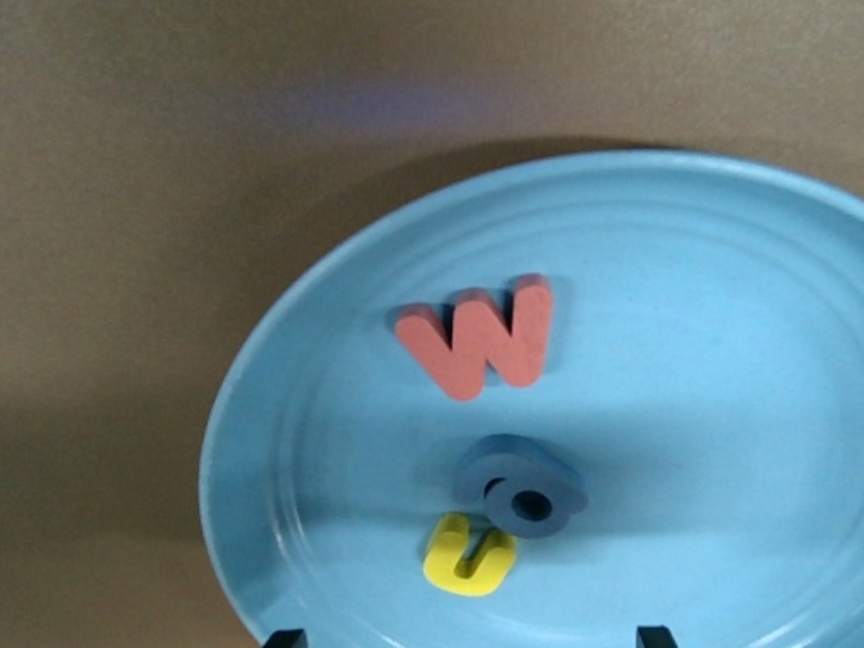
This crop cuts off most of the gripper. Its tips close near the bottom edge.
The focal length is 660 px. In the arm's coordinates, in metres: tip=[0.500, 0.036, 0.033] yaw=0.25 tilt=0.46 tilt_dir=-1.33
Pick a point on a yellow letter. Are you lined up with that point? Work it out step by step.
Yellow letter: pixel (463, 580)
Spot straight below the gripper: (478, 563)
Offset right in the picture ≈ -0.004 m
Offset up in the picture ≈ -0.005 m
Picture right, in the arm's axes = (cos(yaw), sin(yaw)) = (cos(0.25), sin(0.25)) = (0.969, 0.247)
Picture up, in the arm's axes = (-sin(yaw), cos(yaw)) = (-0.247, 0.969)
Move = offset right · picture right + offset up · picture up = -0.004 · (0.969, 0.247) + (-0.005) · (-0.247, 0.969) = (-0.003, -0.006) m
New position = tip + move = (0.500, 0.036) + (-0.003, -0.006) = (0.497, 0.030) m
Length of the move = √((-0.003)² + (-0.006)²) = 0.007 m
Lined up (within 0.02 m)? 0.007 < 0.02, so yes
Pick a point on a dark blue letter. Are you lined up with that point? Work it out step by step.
Dark blue letter: pixel (516, 488)
Spot straight below the gripper: (478, 563)
Offset right in the picture ≈ 0.010 m
Offset up in the picture ≈ 0.028 m
Picture right, in the arm's axes = (cos(yaw), sin(yaw)) = (cos(0.25), sin(0.25)) = (0.969, 0.247)
Picture up, in the arm's axes = (-sin(yaw), cos(yaw)) = (-0.247, 0.969)
Move = offset right · picture right + offset up · picture up = 0.010 · (0.969, 0.247) + 0.028 · (-0.247, 0.969) = (0.003, 0.030) m
New position = tip + move = (0.500, 0.036) + (0.003, 0.030) = (0.503, 0.066) m
Length of the move = √(0.003² + 0.030²) = 0.030 m
Lined up (within 0.02 m)? 0.030 ≥ 0.02, so no
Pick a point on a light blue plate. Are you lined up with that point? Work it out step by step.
Light blue plate: pixel (822, 337)
Spot straight below the gripper: (478, 563)
Offset right in the picture ≈ 0.085 m
Offset up in the picture ≈ 0.068 m
Picture right, in the arm's axes = (cos(yaw), sin(yaw)) = (cos(0.25), sin(0.25)) = (0.969, 0.247)
Picture up, in the arm's axes = (-sin(yaw), cos(yaw)) = (-0.247, 0.969)
Move = offset right · picture right + offset up · picture up = 0.085 · (0.969, 0.247) + 0.068 · (-0.247, 0.969) = (0.066, 0.087) m
New position = tip + move = (0.500, 0.036) + (0.066, 0.087) = (0.566, 0.123) m
Length of the move = √(0.066² + 0.087²) = 0.109 m
Lined up (within 0.02 m)? 0.109 ≥ 0.02, so no
